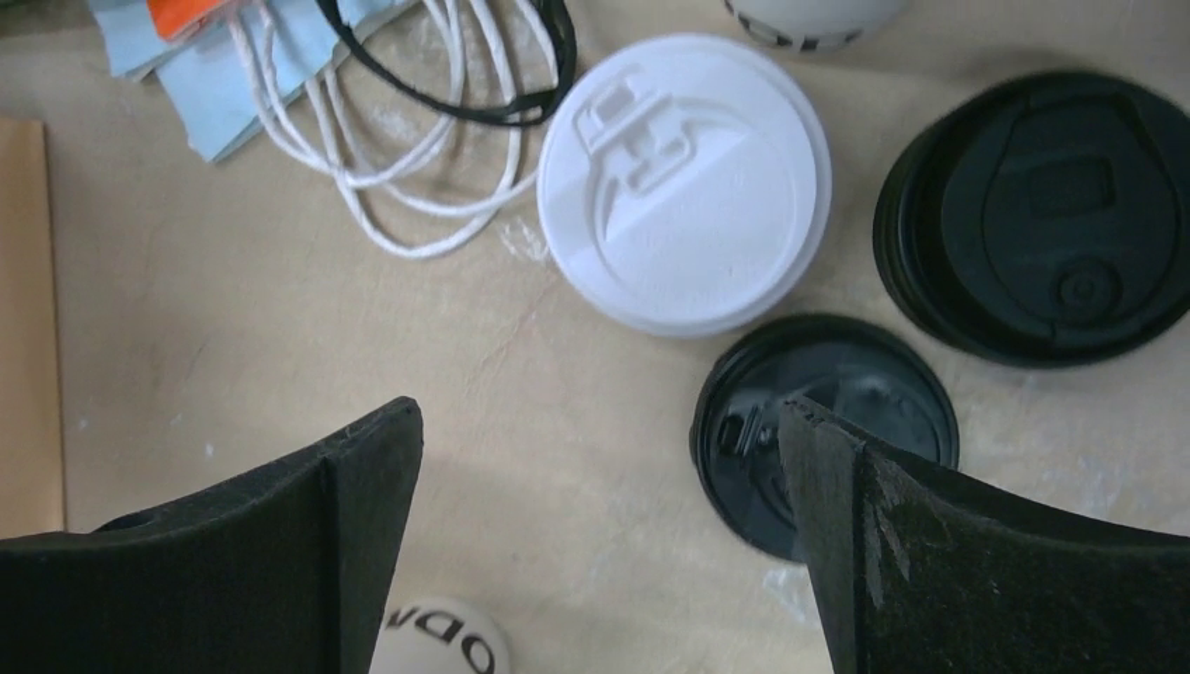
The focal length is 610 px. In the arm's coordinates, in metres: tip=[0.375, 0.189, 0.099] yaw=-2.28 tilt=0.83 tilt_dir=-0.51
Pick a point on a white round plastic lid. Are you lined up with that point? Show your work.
White round plastic lid: at (684, 172)
Where the gripper would land if lowered straight down: (650, 366)
Offset right in the picture: about 0.016 m
Offset up in the picture: about 0.064 m
Picture right, in the arm's axes = (cos(yaw), sin(yaw)) = (cos(-2.28), sin(-2.28)) = (-0.651, -0.759)
Picture up, in the arm's axes = (-sin(yaw), cos(yaw)) = (0.759, -0.651)
Move = offset right * picture right + offset up * picture up = 0.016 * (-0.651, -0.759) + 0.064 * (0.759, -0.651) = (0.038, -0.054) m
New position = tip + move = (0.375, 0.189) + (0.038, -0.054) = (0.413, 0.135) m
Distance to move = sqrt(0.038^2 + (-0.054)^2) = 0.066 m
Lined up (within 0.02 m)? 0.066 >= 0.02, so no
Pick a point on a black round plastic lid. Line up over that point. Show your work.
Black round plastic lid: at (828, 358)
Where the gripper would land if lowered straight down: (650, 366)
Offset right in the picture: about 0.062 m
Offset up in the picture: about 0.007 m
Picture right, in the arm's axes = (cos(yaw), sin(yaw)) = (cos(-2.28), sin(-2.28)) = (-0.651, -0.759)
Picture up, in the arm's axes = (-sin(yaw), cos(yaw)) = (0.759, -0.651)
Move = offset right * picture right + offset up * picture up = 0.062 * (-0.651, -0.759) + 0.007 * (0.759, -0.651) = (-0.035, -0.052) m
New position = tip + move = (0.375, 0.189) + (-0.035, -0.052) = (0.340, 0.137) m
Distance to move = sqrt((-0.035)^2 + (-0.052)^2) = 0.063 m
Lined up before moving (within 0.02 m)? 0.063 >= 0.02, so no
